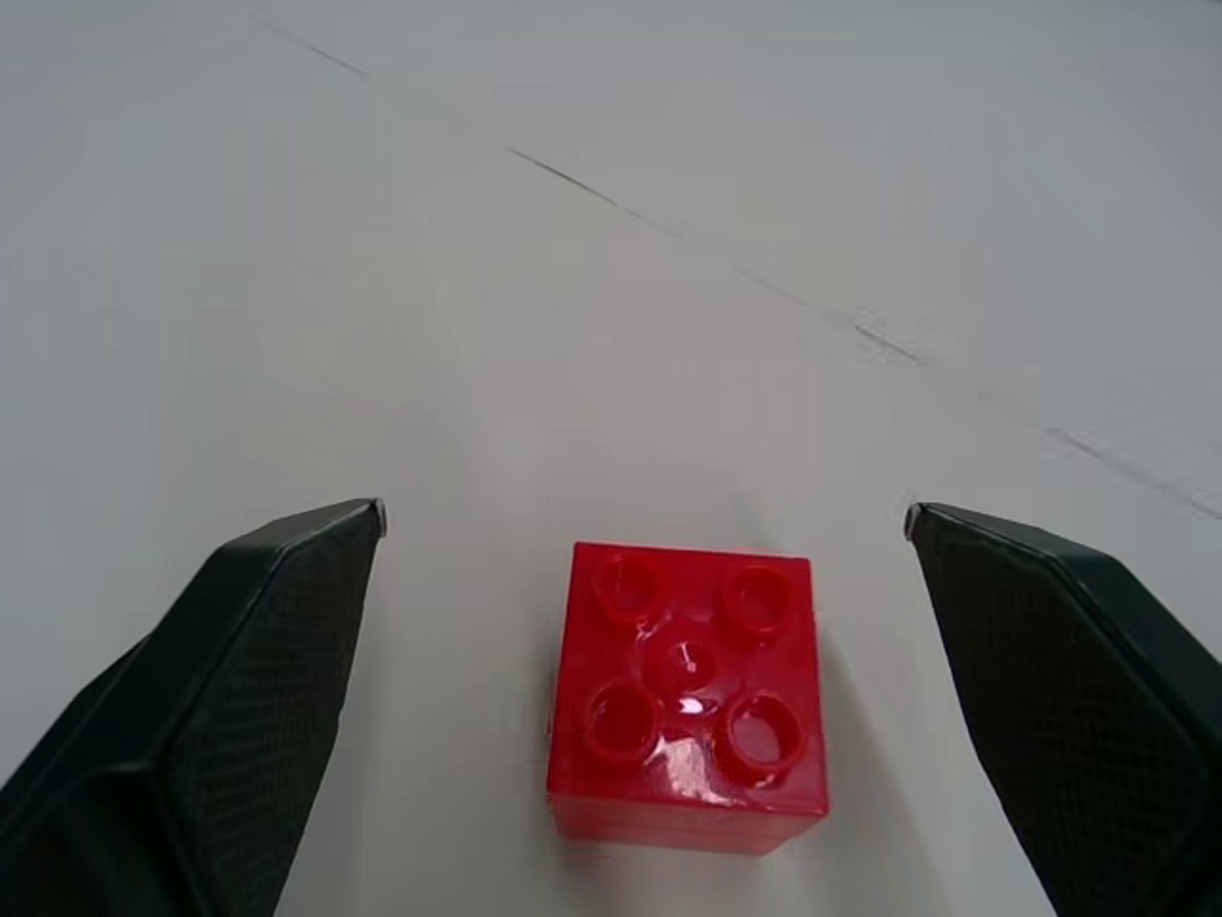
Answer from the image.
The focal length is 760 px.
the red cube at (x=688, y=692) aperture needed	3.1cm
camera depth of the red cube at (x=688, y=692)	8.8cm
